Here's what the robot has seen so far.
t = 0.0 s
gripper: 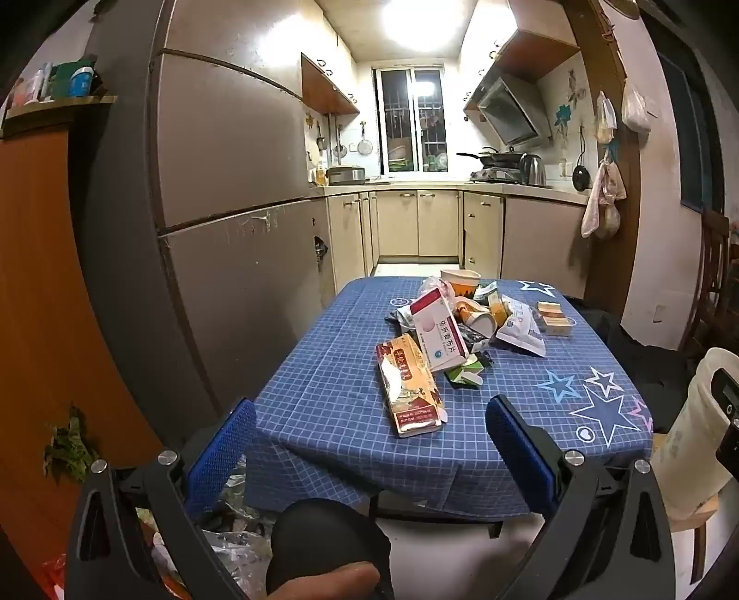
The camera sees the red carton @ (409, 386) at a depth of 36 centimetres.
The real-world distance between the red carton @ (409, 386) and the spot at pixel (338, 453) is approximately 12 centimetres.
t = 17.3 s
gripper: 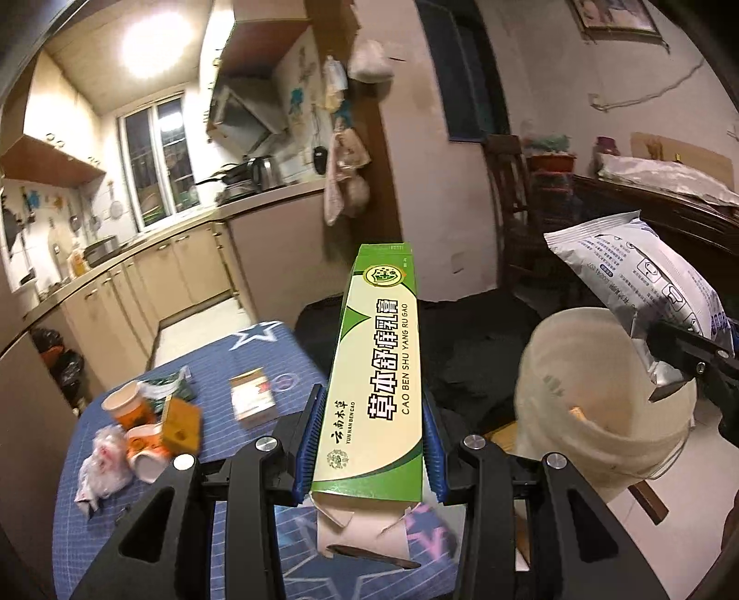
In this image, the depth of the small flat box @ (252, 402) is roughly 34 centimetres.
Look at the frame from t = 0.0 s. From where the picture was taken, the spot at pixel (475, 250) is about 180 centimetres away.
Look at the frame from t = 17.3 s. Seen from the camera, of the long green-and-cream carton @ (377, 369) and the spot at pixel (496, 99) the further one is the spot at pixel (496, 99).
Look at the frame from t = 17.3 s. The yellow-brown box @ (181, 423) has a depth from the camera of 30 centimetres.
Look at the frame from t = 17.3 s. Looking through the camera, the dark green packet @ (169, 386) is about 39 centimetres away.
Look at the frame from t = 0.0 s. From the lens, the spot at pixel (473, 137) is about 250 centimetres away.
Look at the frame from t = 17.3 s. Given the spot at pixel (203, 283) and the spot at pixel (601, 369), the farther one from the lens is the spot at pixel (203, 283).
